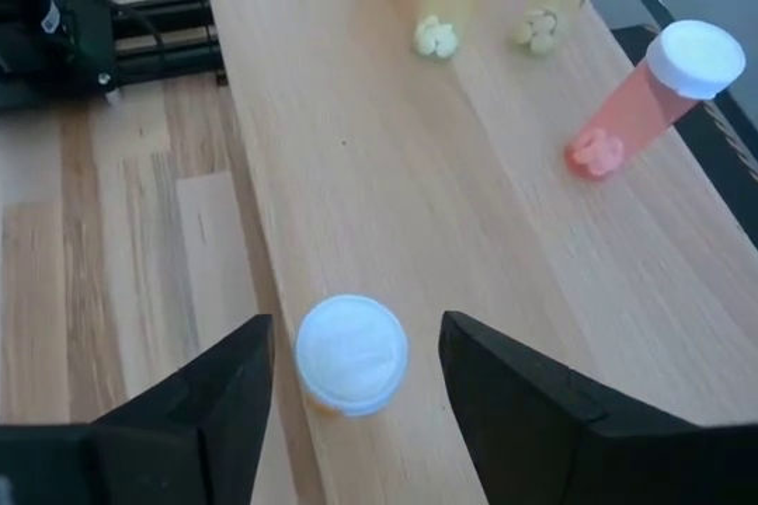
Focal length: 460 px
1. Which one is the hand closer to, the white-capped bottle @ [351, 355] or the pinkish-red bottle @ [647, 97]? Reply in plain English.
The white-capped bottle.
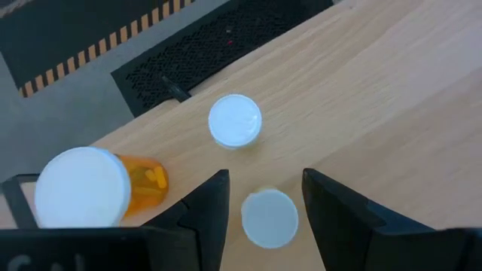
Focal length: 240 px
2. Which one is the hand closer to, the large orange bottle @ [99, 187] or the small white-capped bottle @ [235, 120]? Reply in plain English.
The small white-capped bottle.
